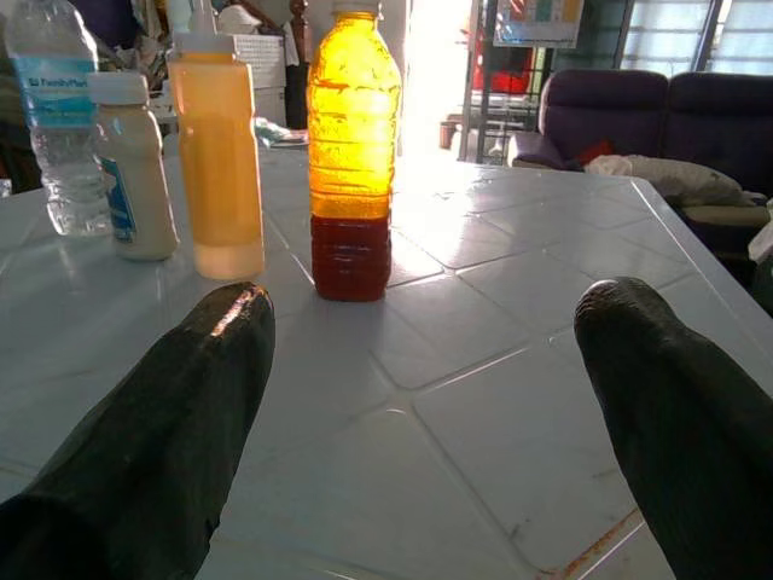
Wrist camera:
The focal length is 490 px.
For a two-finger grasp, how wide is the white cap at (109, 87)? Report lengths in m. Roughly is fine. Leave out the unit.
0.02
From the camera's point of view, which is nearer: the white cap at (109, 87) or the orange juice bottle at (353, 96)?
orange juice bottle
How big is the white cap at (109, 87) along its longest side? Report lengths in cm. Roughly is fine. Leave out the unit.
4
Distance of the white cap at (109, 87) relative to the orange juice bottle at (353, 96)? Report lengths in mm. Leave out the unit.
182
